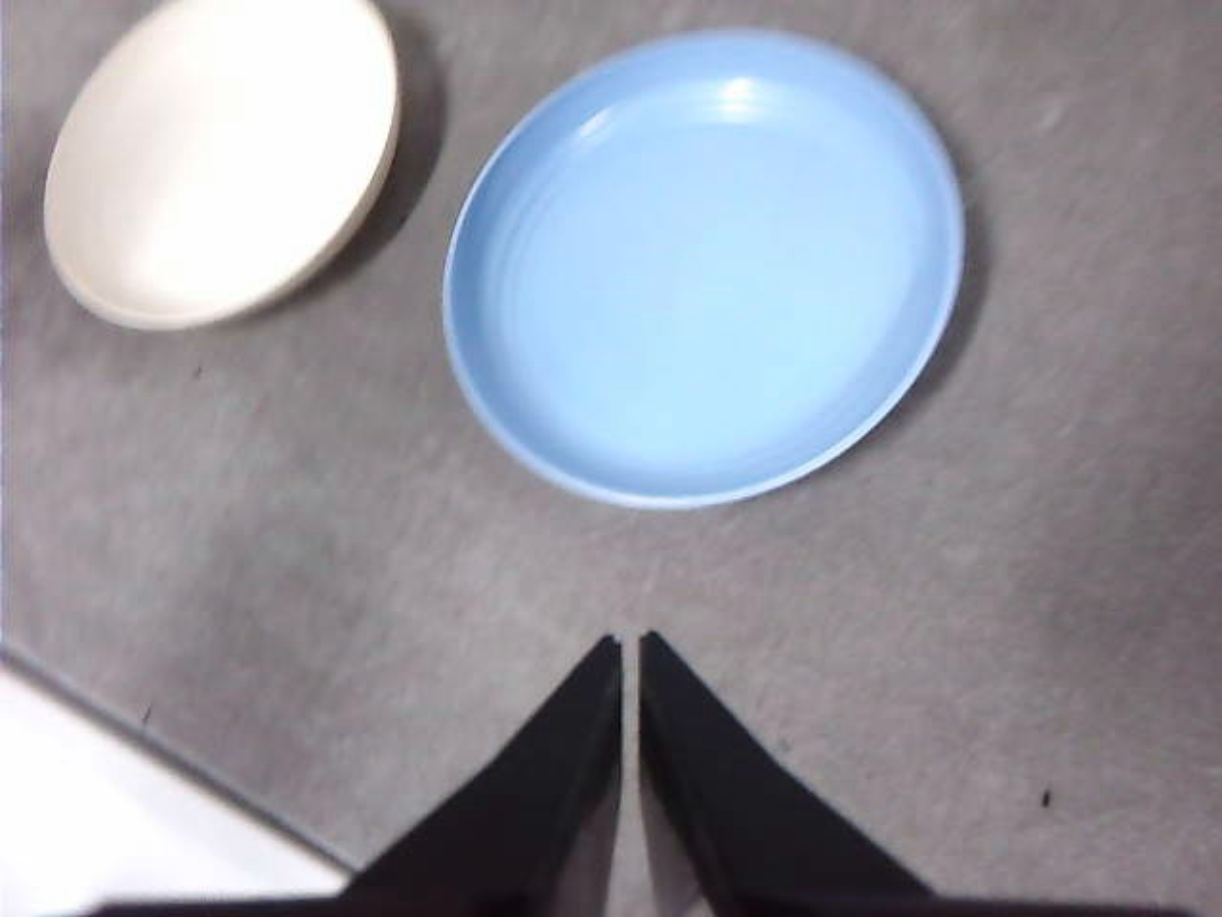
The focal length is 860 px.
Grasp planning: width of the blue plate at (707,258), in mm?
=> 198 mm
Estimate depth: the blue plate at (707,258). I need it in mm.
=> 352 mm
